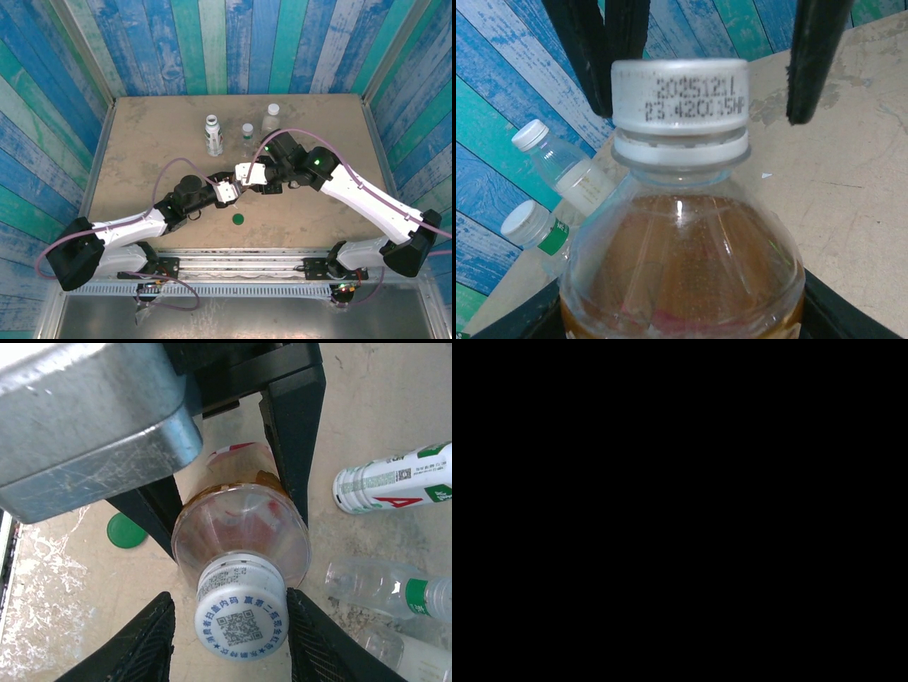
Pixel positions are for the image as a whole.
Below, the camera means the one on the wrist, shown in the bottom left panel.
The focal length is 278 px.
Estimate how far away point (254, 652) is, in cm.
9.0
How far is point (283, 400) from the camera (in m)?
0.097
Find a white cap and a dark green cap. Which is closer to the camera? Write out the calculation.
White cap: at (242, 617), depth ≈ 8.5 cm
Dark green cap: at (127, 530), depth ≈ 29.5 cm
Depths: 8.5 < 29.5
Closer to the camera: white cap
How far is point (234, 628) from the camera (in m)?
0.087
